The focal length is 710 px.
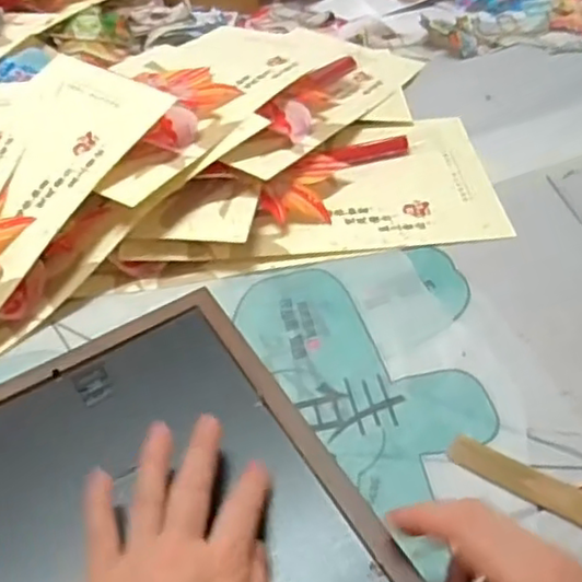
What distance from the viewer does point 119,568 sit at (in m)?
0.339

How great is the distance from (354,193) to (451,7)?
1.335 feet

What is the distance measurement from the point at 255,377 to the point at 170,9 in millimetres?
610

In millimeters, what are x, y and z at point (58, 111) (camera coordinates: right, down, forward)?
(-205, -158, 610)

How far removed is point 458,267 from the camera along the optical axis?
57.6 cm

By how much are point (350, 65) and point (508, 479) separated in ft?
1.634

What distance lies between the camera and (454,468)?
45.2 cm

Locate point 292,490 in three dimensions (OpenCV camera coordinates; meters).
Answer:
(0.001, 0.107, 0.404)

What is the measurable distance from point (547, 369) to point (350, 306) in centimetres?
14.4

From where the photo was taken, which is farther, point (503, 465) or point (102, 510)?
point (503, 465)

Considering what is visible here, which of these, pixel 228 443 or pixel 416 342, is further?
pixel 416 342

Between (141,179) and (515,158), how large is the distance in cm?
34.7

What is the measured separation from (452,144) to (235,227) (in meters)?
0.243

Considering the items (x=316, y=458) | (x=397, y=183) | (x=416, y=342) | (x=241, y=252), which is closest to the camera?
(x=316, y=458)

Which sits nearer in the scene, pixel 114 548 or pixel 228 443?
pixel 114 548

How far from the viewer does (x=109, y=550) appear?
0.358 meters

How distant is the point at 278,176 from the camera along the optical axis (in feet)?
2.028

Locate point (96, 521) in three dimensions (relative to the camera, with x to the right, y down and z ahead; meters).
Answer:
(-0.097, 0.113, 0.369)

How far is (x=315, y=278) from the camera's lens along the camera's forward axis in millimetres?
568

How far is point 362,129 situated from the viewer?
2.275ft

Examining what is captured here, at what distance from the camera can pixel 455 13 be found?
87.1 cm

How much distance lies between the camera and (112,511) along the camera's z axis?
0.378 meters

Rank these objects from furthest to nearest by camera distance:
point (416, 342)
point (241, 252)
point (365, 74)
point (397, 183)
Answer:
point (365, 74)
point (397, 183)
point (241, 252)
point (416, 342)
